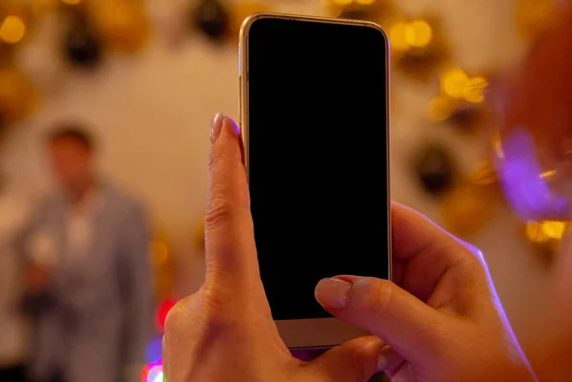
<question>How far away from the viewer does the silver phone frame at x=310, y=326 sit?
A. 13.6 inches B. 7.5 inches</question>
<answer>A. 13.6 inches</answer>
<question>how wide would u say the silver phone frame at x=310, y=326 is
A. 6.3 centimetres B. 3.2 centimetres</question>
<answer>A. 6.3 centimetres</answer>
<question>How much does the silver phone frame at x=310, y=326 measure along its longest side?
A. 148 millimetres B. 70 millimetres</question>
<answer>A. 148 millimetres</answer>
